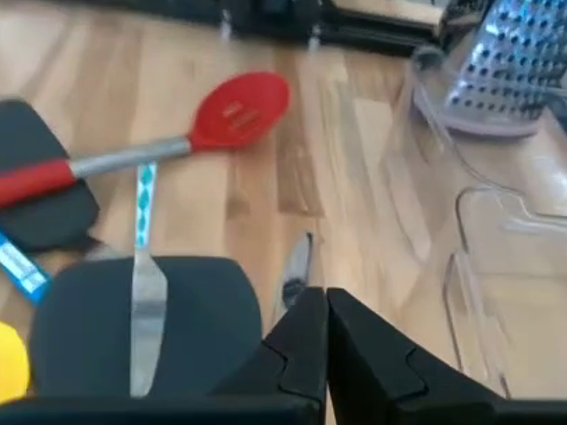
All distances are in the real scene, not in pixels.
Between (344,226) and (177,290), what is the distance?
16.2 centimetres

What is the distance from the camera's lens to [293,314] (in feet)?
0.28

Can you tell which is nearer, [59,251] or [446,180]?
[59,251]

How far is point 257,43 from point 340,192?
0.807 feet

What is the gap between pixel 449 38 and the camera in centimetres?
46.4

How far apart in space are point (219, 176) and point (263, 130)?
0.06 m

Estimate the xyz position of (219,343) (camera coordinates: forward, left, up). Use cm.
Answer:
(26.1, 3.8, -7.7)

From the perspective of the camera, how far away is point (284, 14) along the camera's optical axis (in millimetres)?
545

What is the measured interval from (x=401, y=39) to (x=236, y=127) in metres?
0.30

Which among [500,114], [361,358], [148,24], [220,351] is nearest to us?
[361,358]

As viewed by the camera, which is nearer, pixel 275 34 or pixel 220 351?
pixel 220 351

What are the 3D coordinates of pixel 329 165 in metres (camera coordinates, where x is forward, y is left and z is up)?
(0.424, -0.043, 0.044)

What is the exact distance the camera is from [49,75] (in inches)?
17.08

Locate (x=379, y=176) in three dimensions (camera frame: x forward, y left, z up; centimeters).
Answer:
(42.6, -9.0, 3.4)

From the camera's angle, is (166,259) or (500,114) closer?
(166,259)

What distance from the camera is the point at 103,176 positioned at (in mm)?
362

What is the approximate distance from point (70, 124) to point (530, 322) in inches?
16.31

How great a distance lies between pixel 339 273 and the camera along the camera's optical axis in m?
0.34

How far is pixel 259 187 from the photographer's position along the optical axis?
0.39m

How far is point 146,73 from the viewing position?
465 mm

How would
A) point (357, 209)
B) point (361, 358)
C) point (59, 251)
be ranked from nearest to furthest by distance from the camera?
point (361, 358), point (59, 251), point (357, 209)

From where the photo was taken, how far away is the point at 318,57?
21.61 inches

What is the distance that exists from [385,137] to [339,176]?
0.291ft
